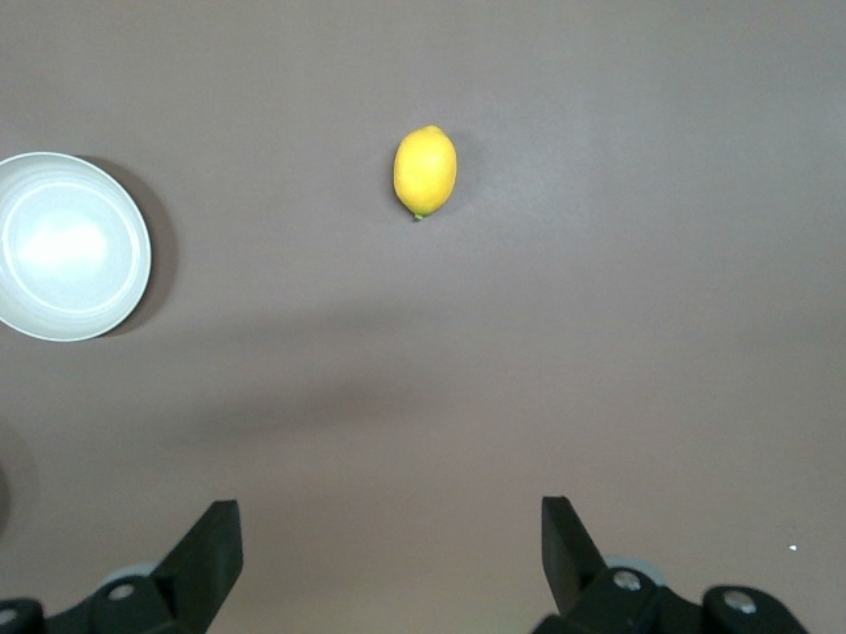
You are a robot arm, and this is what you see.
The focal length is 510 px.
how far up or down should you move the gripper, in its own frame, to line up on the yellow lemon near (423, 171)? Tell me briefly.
The gripper should go 17 cm up.

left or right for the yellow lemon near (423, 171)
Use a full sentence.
To grasp the yellow lemon near (423, 171), the jaws have to slide right.

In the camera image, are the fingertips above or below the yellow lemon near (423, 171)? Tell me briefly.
In the camera image, the fingertips are below the yellow lemon near (423, 171).

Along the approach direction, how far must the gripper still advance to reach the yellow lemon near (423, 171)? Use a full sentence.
In the pointing direction, the distance still to close between the jaws and the yellow lemon near (423, 171) is 36 cm.

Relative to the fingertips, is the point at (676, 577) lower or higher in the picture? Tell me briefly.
The point at (676, 577) is lower in the picture.

